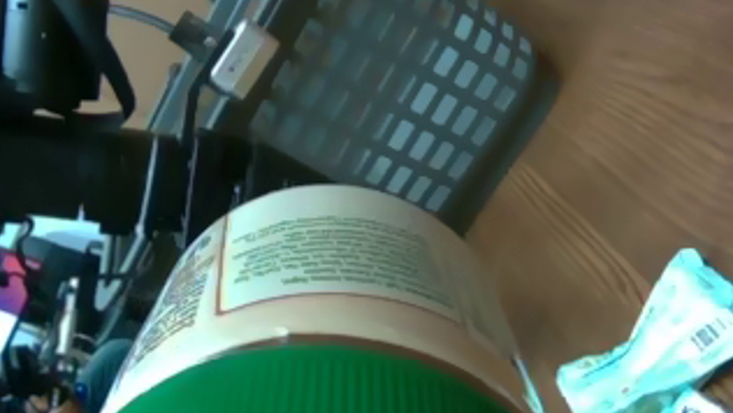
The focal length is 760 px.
Can you tell me whether the spot at (713, 409) or the spot at (597, 98) is closer to the camera? Tell me briefly.
The spot at (713, 409) sits closer.
How far back is the spot at (479, 203) relative to the spot at (388, 89), as seen by the camera? Tell me briefly.
The spot at (479, 203) is farther by 10.0 cm.
As seen in the photo, which lies farther from the camera: the spot at (358, 33) or the spot at (715, 272)? Tell me briefly.
Farther: the spot at (358, 33)
Depth to the spot at (620, 261), please. Tell me briefly.
Estimated at 54.1 cm.
distance from the spot at (479, 203) to the spot at (715, 272)? Tell me briefly.
Close to 28.2 cm.
Q: distance between the spot at (597, 98) and the spot at (388, 89)? Tell me briefly.
17.8 cm
